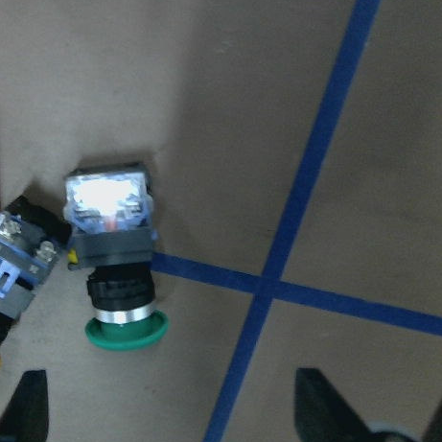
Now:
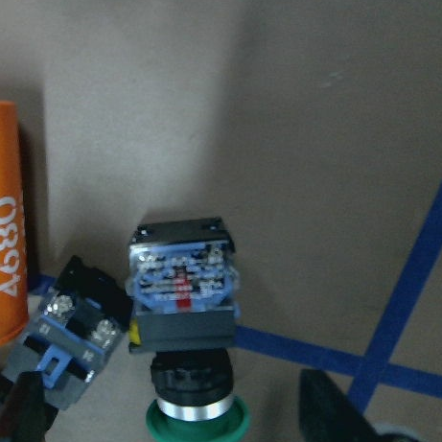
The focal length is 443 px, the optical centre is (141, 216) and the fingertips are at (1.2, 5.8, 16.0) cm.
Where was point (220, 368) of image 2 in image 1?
[142, 280]
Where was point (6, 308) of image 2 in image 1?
out of view
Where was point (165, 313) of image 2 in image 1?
[96, 233]
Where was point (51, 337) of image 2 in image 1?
[2, 254]
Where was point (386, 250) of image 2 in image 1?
[273, 187]
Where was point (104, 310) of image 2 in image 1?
[46, 232]
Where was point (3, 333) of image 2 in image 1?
out of view
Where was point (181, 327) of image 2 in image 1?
[109, 245]
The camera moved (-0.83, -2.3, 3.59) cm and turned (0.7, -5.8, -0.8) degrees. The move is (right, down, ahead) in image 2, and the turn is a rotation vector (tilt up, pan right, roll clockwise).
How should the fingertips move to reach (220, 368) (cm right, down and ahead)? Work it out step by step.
In image 1: (142, 280)
Lens distortion: small
Without the rotation = (142, 280) rotated by (-0.7, 5.8, 0.8) degrees = (186, 286)
Shift in y = 286 - 368 = -82 px
Pixels from centre = 286 - 216 = 70 px
Depth = (focal length × move down - pixels from centre × move ahead) / shift = (443 × (-2.3) - 70 × 3.59) / (-82) = (-1018.9 - 251.3) / (-82) = -1270.2 / (-82) = 15.5 cm
Right of the camera = (x - centre x) × depth / focal length = (220 - 141) × 15.5 / 443 = 2.8 cm
Down from the camera = (y - centre y) × depth / focal length = (368 - 216) × 15.5 / 443 = 5.3 cm
Offset = (right, down, depth) - fingertips = (2.8, 5.3, 15.5) - (1.2, 5.8, 16.0) = (1.6, -0.5, -0.5) cm
Between the fingers? yes
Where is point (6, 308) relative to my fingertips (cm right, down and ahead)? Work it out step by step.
In image 1: out of view, so can't triangulate
Depth ≈ 14.9 cm
Right of the camera = (x - centre x) × depth / focal length = (6 - 141) × 14.9 / 443 = -4.5 cm
Down from the camera = (y - centre y) × depth / focal length = (308 - 216) × 14.9 / 443 = 3.1 cm
Offset = (right, down, depth) - fingertips = (-4.5, 3.1, 14.9) - (1.2, 5.8, 16.0) = (-5.7, -2.7, -1.1) cm
Between the fingers? no
